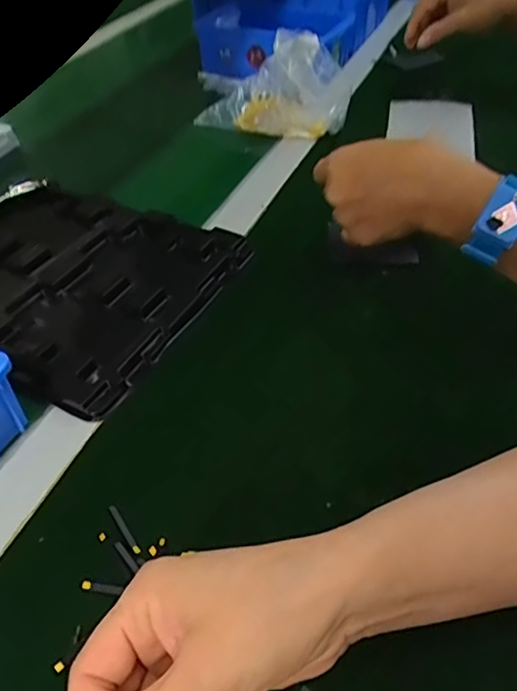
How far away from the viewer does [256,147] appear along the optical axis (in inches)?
27.64

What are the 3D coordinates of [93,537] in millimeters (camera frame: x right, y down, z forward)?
(-93, 108, 309)

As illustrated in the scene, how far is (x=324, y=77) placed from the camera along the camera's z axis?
72.9cm

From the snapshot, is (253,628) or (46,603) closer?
(253,628)

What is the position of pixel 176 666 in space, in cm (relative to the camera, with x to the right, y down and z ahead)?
(-2.8, 10.9, 18.7)

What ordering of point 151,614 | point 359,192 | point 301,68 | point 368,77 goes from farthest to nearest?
point 368,77 → point 301,68 → point 359,192 → point 151,614

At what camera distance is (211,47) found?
2.714ft

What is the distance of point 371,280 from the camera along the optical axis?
0.465m

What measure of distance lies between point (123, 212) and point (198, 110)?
0.272 m

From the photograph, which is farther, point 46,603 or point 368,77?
point 368,77

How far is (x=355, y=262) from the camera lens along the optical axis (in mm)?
488

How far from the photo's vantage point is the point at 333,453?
342mm

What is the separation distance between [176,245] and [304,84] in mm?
262

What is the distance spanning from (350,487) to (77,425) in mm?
184

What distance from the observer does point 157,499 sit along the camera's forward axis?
32.3cm

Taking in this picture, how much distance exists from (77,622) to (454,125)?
28.53 inches

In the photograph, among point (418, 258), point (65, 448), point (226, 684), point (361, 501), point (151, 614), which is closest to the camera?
point (226, 684)

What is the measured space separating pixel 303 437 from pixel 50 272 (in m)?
0.276

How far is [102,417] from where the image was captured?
37.2cm

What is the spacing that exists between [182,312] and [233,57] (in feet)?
1.806

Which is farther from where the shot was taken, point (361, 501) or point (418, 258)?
point (418, 258)

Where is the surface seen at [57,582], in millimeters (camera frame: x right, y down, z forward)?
(-107, 126, 293)

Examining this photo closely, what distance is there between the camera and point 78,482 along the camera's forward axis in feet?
1.108
